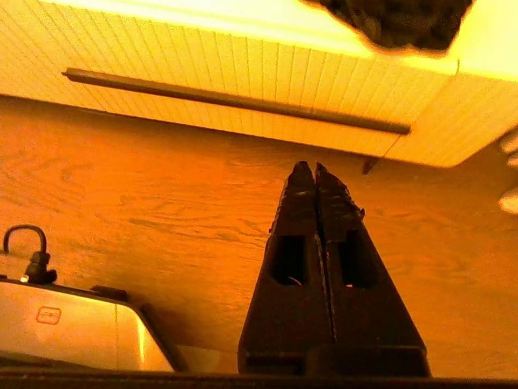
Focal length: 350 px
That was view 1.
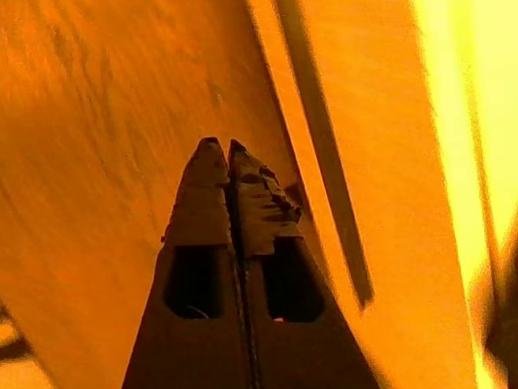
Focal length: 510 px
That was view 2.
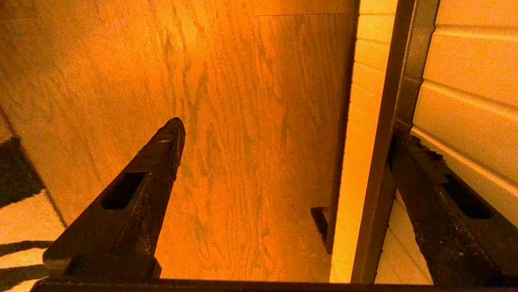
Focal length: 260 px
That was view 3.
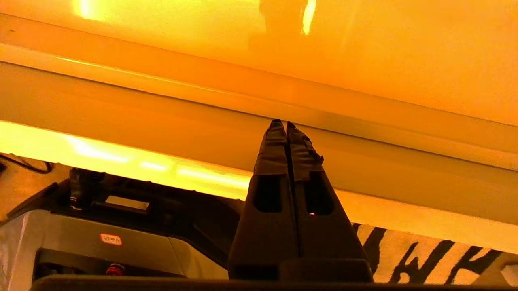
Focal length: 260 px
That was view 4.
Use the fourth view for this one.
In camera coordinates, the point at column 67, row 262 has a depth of 403 millimetres.
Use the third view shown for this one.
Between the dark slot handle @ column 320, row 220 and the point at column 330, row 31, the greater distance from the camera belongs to the dark slot handle @ column 320, row 220.
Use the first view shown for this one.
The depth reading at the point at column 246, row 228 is 786 millimetres.
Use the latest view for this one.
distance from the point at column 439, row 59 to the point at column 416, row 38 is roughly 22 millimetres
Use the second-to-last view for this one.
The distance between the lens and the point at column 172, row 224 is 456 millimetres.
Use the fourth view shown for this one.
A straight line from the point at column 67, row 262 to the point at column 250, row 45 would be 445 millimetres long.
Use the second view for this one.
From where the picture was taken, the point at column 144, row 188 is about 672 millimetres away.
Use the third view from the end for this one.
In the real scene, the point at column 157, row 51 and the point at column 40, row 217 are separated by 266 millimetres, point to point.
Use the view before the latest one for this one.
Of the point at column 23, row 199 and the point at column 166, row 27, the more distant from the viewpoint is the point at column 23, row 199.
